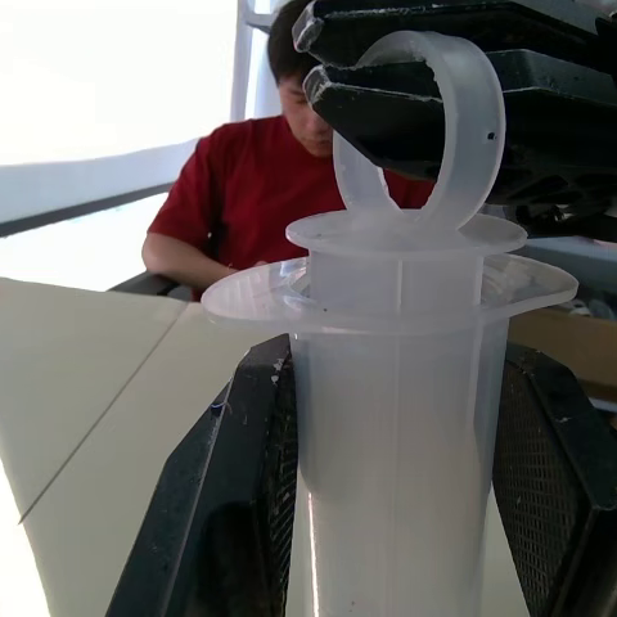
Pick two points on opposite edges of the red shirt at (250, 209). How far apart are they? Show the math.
Real size ≈ 27.9 cm
Edges: (221, 262), (292, 136)
Size in the image = √((292 - 221)² + (262 - 136)²) = 145 px
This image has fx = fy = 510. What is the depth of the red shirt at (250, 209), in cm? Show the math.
Distance from the camera = focal length × real size / size in the image = 510 × 27.9 / 145 = 98.1 cm
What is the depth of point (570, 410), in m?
0.069
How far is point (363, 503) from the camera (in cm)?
8.8
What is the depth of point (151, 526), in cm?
6.0
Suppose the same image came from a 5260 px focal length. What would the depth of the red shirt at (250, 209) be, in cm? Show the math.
Distance from the camera = focal length × real size / size in the image = 5260 × 27.9 / 145 = 1012.1 cm
